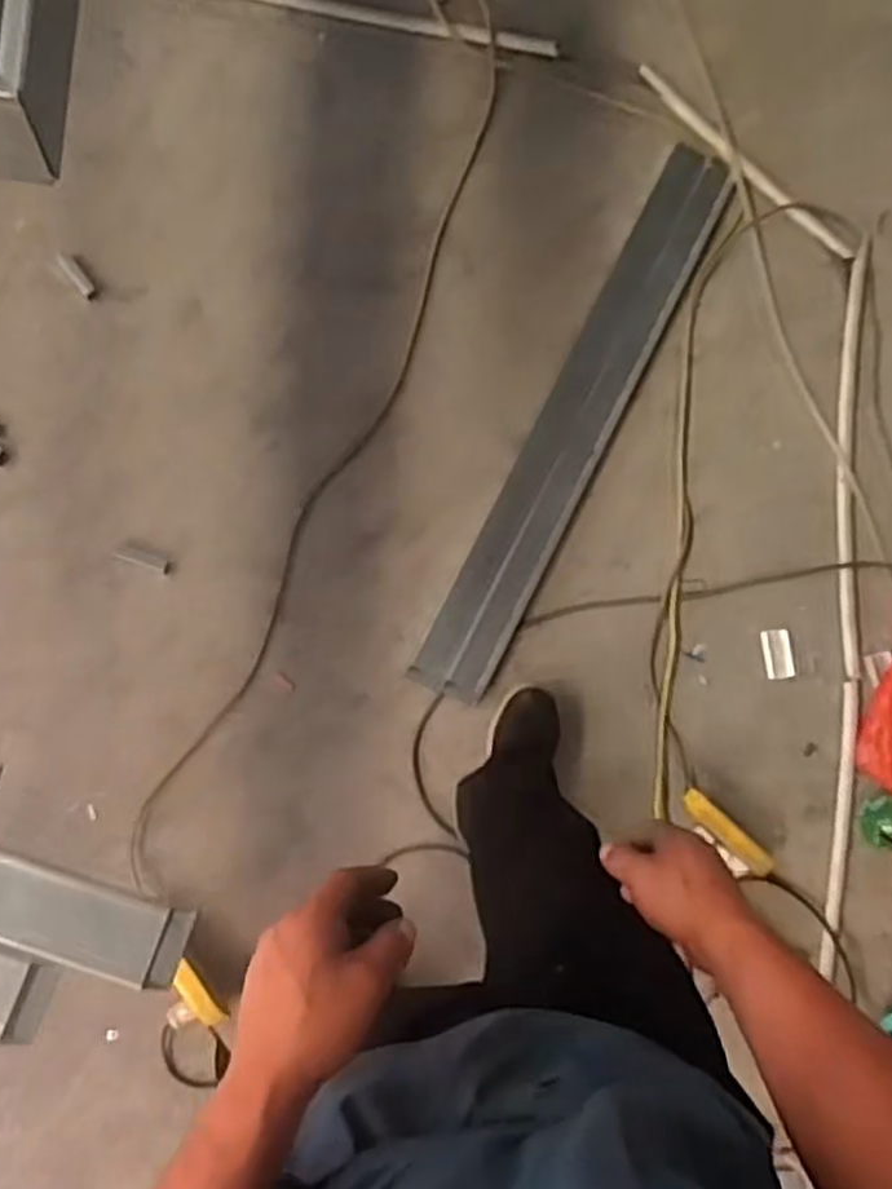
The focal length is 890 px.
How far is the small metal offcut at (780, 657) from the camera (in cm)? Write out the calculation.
Endpoints: (774, 628), (782, 680)
True size ≈ 8.4 cm
Apparent size = √((782 - 774)² + (680 - 628)²) = 53 px
Distance = focal length × true size / apparent size = 890 × 8.4 / 53 = 141.1 cm
